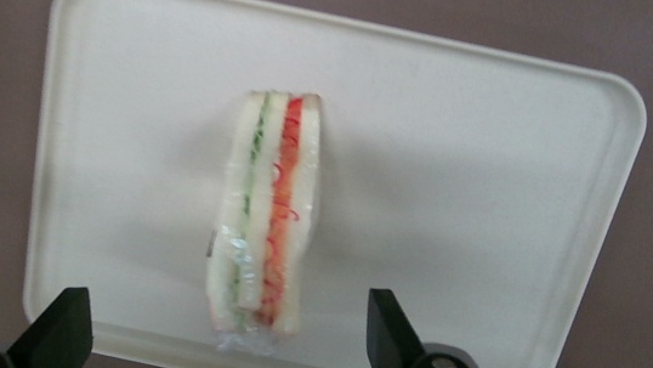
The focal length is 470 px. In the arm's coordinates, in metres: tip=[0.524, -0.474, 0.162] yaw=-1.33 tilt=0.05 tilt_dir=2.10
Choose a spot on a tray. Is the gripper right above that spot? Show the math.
Tray: pixel (460, 162)
Going straight down, the gripper lands at: (253, 209)
Error right in the picture ≈ 0.133 m
Error up in the picture ≈ 0.011 m
Picture right, in the arm's axes = (cos(yaw), sin(yaw)) = (cos(-1.33), sin(-1.33)) = (0.238, -0.971)
Picture up, in the arm's axes = (-sin(yaw), cos(yaw)) = (0.971, 0.238)
Move = error right × picture right + error up × picture up = 0.133 × (0.238, -0.971) + 0.011 × (0.971, 0.238) = (0.042, -0.127) m
Target = tip + move = (0.524, -0.474) + (0.042, -0.127) = (0.566, -0.601) m
Distance to move = √(0.042² + (-0.127)²) = 0.134 m
Lined up (within 0.02 m)? 0.134 ≥ 0.02, so no
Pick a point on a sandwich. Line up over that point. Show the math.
Sandwich: pixel (271, 215)
Going straight down, the gripper lands at: (253, 209)
Error right in the picture ≈ 0.010 m
Error up in the picture ≈ -0.002 m
Picture right, in the arm's axes = (cos(yaw), sin(yaw)) = (cos(-1.33), sin(-1.33)) = (0.238, -0.971)
Picture up, in the arm's axes = (-sin(yaw), cos(yaw)) = (0.971, 0.238)
Move = error right × picture right + error up × picture up = 0.010 × (0.238, -0.971) + (-0.002) × (0.971, 0.238) = (0.000, -0.010) m
Target = tip + move = (0.524, -0.474) + (0.000, -0.010) = (0.524, -0.484) m
Distance to move = √(0.000² + (-0.010)²) = 0.010 m
Already lined up (within 0.02 m)? 0.010 < 0.02, so yes
